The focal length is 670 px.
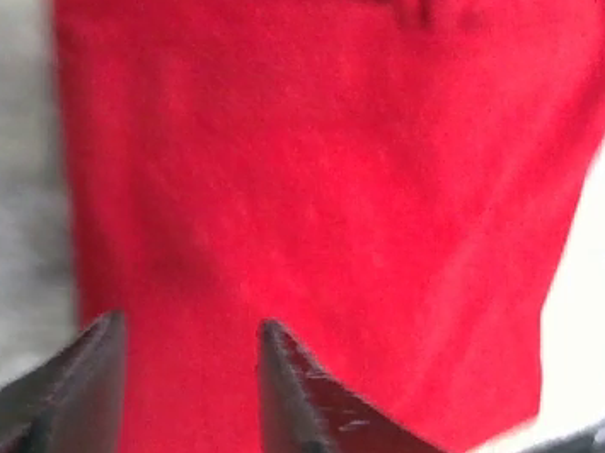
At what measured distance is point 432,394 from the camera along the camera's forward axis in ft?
0.937

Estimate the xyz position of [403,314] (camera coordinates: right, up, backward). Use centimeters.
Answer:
(3.6, -3.3, -25.2)

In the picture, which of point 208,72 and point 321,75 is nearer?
point 208,72

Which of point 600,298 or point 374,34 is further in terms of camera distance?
point 600,298

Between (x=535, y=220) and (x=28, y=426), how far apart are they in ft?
0.846

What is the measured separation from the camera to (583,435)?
1.692 feet

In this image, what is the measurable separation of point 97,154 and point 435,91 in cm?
11.3

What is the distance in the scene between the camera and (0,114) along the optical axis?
0.158 metres

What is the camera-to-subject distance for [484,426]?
1.090 feet

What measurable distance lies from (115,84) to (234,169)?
4.2cm

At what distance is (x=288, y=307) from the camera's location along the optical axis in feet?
0.724

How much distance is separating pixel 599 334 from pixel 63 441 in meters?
0.441

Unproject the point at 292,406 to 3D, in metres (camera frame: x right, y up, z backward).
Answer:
(-0.002, -0.025, -0.094)

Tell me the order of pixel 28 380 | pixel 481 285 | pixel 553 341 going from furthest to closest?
pixel 553 341, pixel 481 285, pixel 28 380

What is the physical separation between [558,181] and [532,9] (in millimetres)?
82

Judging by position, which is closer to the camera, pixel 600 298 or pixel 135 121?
pixel 135 121

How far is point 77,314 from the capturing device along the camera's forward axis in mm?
189

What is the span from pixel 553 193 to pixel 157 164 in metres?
0.188

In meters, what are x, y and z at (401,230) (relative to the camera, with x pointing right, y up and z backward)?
(0.033, -0.002, -0.237)

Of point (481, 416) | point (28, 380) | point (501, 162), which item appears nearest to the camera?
point (28, 380)

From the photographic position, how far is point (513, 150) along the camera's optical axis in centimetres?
26.2

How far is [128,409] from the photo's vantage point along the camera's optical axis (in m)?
0.196

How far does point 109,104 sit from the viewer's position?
0.543 feet
